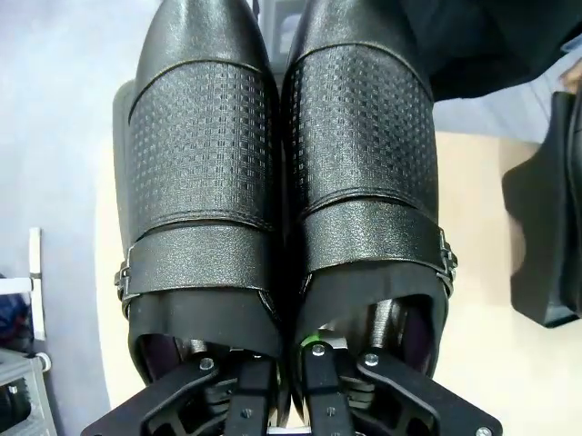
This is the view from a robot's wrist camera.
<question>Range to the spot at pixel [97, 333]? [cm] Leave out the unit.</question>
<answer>114.3</answer>
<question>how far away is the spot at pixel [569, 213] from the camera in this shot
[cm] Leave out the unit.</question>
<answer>25.3</answer>
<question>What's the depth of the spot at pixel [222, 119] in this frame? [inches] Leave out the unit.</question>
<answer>5.1</answer>
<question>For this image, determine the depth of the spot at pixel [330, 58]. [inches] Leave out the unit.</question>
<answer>5.2</answer>
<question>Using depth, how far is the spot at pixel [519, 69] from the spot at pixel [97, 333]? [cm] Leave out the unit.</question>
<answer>156.8</answer>
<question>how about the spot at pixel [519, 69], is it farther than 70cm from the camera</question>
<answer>no</answer>
